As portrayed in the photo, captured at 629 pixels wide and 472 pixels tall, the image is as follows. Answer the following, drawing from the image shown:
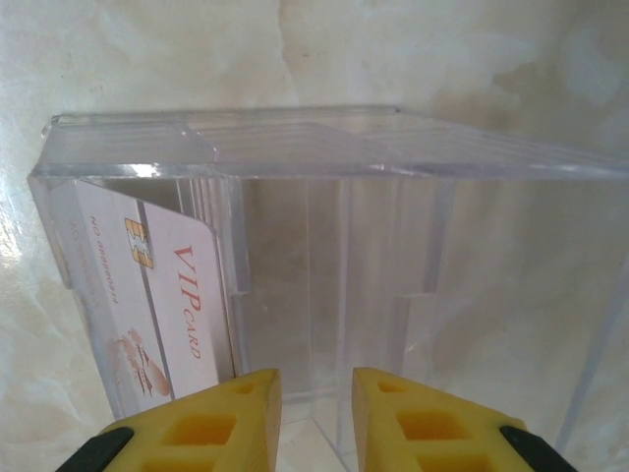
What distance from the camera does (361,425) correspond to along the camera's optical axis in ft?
0.259

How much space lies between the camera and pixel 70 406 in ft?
0.458

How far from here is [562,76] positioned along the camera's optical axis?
0.114m

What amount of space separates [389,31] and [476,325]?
0.361ft

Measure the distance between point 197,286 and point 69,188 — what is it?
5.5 cm

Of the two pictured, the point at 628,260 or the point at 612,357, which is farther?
the point at 612,357

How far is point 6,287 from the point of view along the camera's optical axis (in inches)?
4.61

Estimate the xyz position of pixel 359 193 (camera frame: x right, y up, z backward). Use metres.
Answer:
(0.014, 0.015, -0.120)

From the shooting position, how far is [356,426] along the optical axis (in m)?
0.088

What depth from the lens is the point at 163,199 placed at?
4.36 inches

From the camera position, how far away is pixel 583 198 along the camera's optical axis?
133 mm

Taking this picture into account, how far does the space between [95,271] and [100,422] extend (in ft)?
0.236

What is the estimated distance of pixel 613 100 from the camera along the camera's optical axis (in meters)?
0.120

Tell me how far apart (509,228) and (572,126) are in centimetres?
3.7

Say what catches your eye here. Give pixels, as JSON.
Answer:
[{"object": "clear tray", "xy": [394, 156]}]

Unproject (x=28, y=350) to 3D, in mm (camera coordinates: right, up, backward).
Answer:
(-95, -37, -127)

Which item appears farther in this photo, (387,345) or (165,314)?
(387,345)
